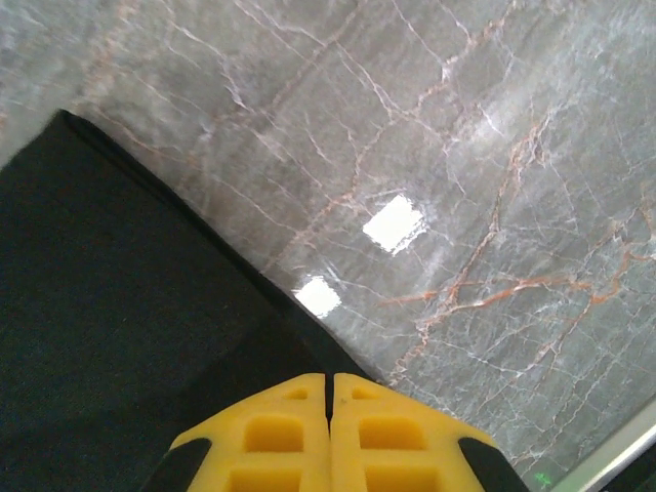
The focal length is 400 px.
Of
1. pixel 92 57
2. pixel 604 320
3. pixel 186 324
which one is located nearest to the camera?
pixel 92 57

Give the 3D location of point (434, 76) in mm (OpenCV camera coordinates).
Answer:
(31, -51, 121)

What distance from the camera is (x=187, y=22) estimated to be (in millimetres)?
101

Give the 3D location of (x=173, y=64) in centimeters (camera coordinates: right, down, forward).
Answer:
(-4.1, -4.6, 10.4)

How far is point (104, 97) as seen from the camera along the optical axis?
0.102m

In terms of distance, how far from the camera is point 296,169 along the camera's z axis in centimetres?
12.0

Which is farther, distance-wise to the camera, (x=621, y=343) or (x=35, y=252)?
(x=621, y=343)

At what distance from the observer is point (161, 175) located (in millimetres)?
112

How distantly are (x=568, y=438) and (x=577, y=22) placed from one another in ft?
0.608

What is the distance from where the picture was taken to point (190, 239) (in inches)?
4.50

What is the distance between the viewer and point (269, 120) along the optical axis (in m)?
0.114

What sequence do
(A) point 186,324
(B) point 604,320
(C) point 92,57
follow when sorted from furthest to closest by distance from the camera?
1. (B) point 604,320
2. (A) point 186,324
3. (C) point 92,57

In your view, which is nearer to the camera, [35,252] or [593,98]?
[35,252]

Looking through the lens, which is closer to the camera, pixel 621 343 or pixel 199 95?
pixel 199 95

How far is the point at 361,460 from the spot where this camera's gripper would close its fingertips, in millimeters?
36

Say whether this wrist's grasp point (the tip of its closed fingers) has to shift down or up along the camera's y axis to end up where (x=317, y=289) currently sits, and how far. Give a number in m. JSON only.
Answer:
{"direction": "up", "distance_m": 0.019}

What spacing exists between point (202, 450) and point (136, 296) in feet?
0.228

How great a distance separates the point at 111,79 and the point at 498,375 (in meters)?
0.175

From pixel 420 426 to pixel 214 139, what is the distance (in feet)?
0.291

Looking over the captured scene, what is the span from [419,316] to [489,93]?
3.16 inches

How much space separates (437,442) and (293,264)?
7.8 centimetres

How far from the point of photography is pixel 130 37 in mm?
99

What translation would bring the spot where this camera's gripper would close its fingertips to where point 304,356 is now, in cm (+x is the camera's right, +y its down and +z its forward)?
(-1.0, 0.3, 4.2)

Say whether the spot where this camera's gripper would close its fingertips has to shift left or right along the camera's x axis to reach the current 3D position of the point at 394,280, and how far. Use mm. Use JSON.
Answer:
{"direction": "right", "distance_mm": 21}

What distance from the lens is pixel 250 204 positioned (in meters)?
0.120

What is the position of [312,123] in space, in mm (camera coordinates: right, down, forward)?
(-6, -35, 117)

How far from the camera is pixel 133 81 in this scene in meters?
0.103
